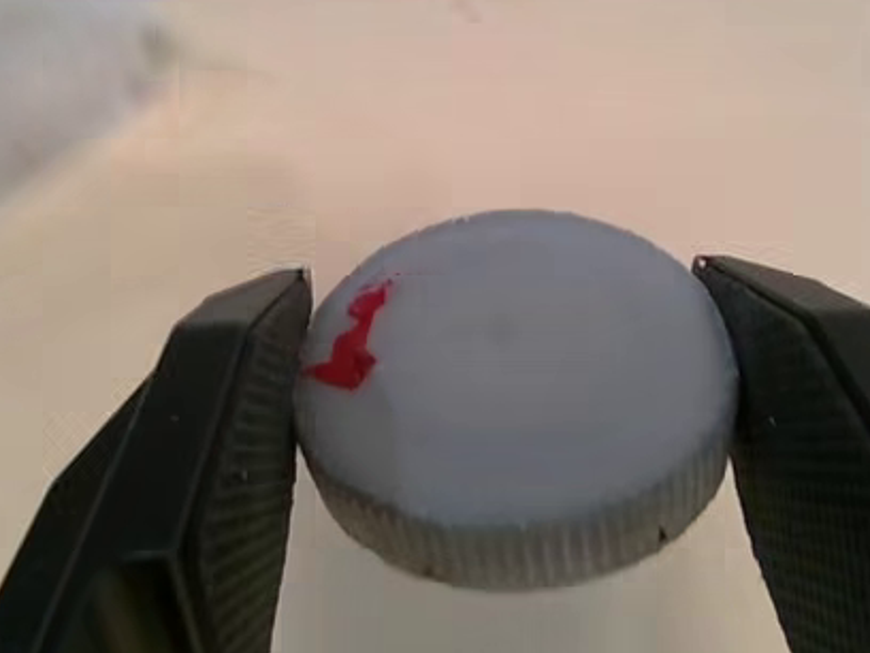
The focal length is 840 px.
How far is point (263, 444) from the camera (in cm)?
7.4
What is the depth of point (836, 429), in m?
0.066
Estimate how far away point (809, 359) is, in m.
0.071
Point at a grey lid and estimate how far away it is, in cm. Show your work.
Pixel: (519, 389)
Edges: (295, 401), (736, 401)
Span in pixels = 736 - 295 = 441 px
True span ≈ 4.4 cm
Depth = focal length · true span / span in pixels = 840 · 4.4 / 441 = 8.4 cm
